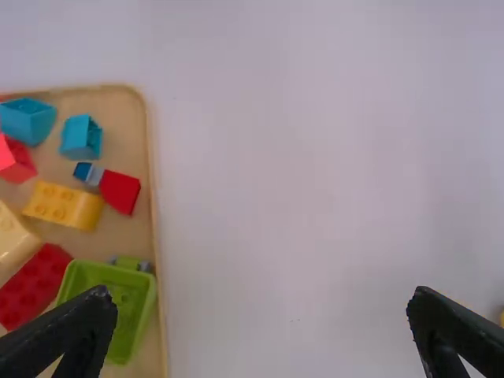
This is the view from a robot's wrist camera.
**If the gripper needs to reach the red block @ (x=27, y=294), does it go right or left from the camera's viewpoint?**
Left.

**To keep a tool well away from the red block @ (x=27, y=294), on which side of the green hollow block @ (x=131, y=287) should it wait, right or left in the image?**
Right.

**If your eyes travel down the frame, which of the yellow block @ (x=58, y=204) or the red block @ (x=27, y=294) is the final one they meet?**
The red block.

